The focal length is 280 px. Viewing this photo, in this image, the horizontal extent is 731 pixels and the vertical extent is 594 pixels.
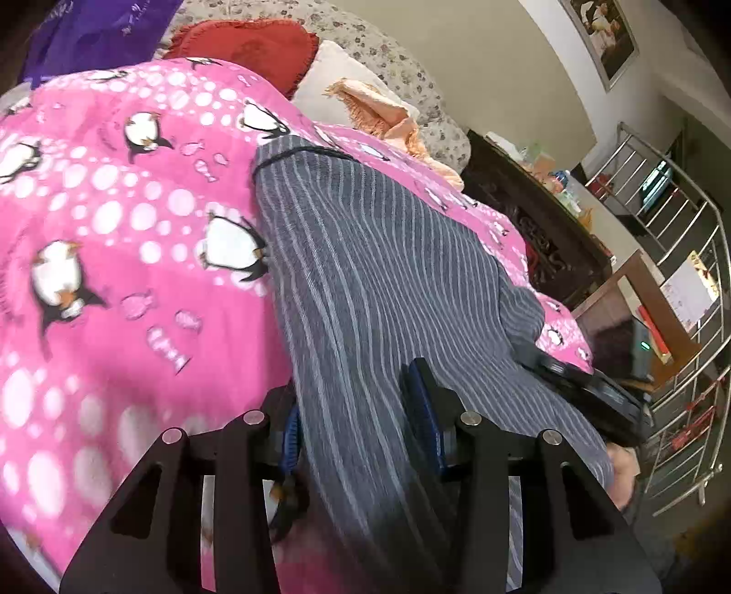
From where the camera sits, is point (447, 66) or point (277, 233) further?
point (447, 66)

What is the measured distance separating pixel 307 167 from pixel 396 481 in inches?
7.92

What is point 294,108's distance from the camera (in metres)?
0.282

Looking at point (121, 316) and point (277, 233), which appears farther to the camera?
point (277, 233)

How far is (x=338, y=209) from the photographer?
0.570 ft

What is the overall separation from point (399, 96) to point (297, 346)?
0.986 m

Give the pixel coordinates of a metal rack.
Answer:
(722, 262)

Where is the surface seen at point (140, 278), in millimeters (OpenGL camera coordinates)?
(-117, 10, -114)

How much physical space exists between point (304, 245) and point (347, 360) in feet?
0.222

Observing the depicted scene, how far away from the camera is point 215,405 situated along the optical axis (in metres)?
0.109

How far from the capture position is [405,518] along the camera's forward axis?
7.4cm

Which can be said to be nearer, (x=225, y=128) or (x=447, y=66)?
(x=225, y=128)

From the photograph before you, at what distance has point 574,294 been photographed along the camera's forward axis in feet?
2.530

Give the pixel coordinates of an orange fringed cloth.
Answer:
(384,114)

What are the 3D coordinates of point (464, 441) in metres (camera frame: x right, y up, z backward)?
(0.031, -0.043, -0.073)

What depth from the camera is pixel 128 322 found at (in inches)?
3.89

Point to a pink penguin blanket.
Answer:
(114,229)

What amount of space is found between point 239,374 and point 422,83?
3.531ft

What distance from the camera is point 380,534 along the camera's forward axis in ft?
0.227

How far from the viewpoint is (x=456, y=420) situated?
0.262 ft

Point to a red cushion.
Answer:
(247, 50)
